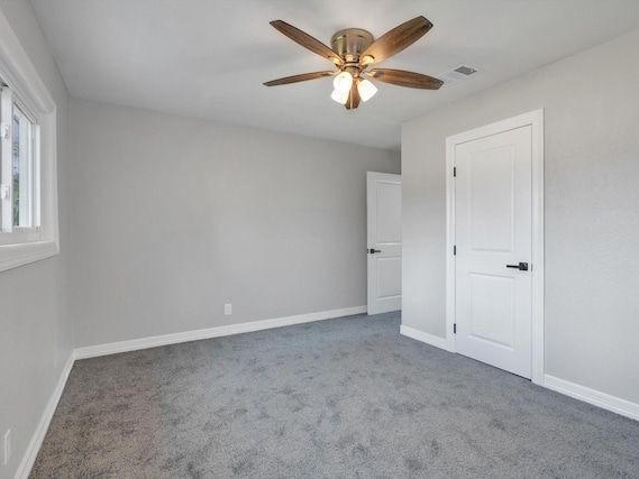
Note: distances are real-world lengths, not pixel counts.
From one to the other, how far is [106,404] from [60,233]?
132 centimetres

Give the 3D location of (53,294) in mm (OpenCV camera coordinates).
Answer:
(-1819, 377, 2501)

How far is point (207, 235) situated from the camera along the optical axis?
13.0 feet

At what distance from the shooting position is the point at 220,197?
159 inches

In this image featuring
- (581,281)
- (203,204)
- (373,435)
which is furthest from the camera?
(203,204)

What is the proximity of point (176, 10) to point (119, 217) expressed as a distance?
219 cm

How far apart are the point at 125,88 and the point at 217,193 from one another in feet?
4.29

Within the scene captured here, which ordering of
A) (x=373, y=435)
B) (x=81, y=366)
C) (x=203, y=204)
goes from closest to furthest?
(x=373, y=435), (x=81, y=366), (x=203, y=204)

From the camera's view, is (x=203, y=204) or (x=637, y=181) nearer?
(x=637, y=181)

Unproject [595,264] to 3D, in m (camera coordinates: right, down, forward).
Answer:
(1.88, 0.17, 2.35)

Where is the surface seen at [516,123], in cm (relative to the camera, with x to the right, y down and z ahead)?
(159, -93, 281)

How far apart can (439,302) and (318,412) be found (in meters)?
1.81

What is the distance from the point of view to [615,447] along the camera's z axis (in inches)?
74.4

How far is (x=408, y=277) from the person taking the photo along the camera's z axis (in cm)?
392

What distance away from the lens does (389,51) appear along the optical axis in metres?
2.04

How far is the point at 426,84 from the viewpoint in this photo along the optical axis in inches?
92.4

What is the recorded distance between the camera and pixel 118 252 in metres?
3.56

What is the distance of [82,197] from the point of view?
134 inches

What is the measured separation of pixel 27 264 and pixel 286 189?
114 inches

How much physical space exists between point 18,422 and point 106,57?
2334 millimetres

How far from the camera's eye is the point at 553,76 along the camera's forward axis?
101 inches

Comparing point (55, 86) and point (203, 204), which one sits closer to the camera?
point (55, 86)

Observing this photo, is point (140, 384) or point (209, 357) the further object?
point (209, 357)
